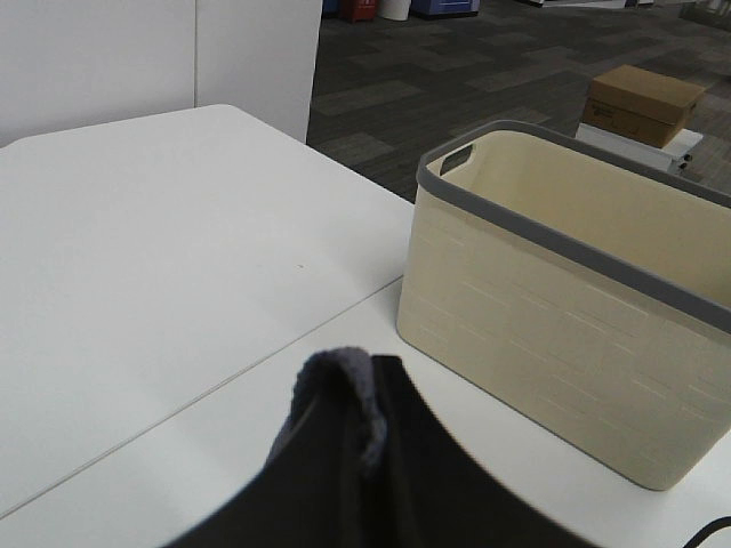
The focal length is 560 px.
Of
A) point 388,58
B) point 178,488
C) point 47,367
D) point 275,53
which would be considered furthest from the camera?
point 388,58

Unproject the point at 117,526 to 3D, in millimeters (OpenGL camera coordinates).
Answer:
(-183, -207, -422)

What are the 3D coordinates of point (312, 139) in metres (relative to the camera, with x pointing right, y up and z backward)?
(-0.258, 0.551, -2.845)

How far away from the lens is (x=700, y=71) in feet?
16.883

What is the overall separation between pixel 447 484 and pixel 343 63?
4102 millimetres

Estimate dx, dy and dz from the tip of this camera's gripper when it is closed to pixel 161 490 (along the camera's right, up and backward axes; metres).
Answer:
(-0.160, -0.160, -0.331)

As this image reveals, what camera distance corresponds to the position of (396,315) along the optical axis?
26.77 inches

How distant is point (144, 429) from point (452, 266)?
0.317 m

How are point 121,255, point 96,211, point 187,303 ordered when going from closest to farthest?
point 187,303, point 121,255, point 96,211

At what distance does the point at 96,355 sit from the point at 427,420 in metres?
0.542

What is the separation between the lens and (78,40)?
2.986 feet

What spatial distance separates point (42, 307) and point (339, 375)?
1.945 feet

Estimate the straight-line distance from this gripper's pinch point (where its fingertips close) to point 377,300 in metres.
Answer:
0.577

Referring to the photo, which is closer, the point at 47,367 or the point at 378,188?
the point at 47,367

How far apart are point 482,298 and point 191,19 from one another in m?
0.826

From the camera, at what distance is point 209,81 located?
1162mm

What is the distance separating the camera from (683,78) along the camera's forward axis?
4859 mm

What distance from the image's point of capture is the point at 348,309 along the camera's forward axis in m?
0.673

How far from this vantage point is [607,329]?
0.478 m

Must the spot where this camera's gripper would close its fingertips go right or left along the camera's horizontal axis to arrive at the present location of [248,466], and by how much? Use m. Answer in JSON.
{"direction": "left", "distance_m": 0.098}

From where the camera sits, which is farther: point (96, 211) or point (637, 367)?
point (96, 211)

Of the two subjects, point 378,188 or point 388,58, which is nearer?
point 378,188

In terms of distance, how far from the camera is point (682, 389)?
0.463 metres

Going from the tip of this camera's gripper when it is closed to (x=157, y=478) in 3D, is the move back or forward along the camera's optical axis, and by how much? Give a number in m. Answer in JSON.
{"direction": "forward", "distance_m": 0.339}

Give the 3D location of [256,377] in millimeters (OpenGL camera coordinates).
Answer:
(-107, -129, -564)

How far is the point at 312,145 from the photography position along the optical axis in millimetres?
2759

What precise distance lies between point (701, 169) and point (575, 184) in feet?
9.945
